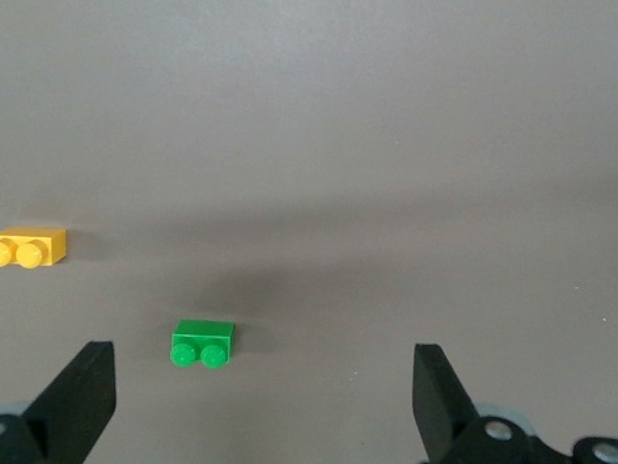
Prompt: Panning which way, right or left, would be a mistake if you want the yellow block at (30,248) centred in the shot?
Response: Right

Prompt: Going to the yellow block at (30,248) and then back again, does the gripper move leftward first, in the camera's view?
Response: Yes

Prompt: Which half of the picture (left or right) would you mask so that the green brick at (206,341) disappears?
Response: Left

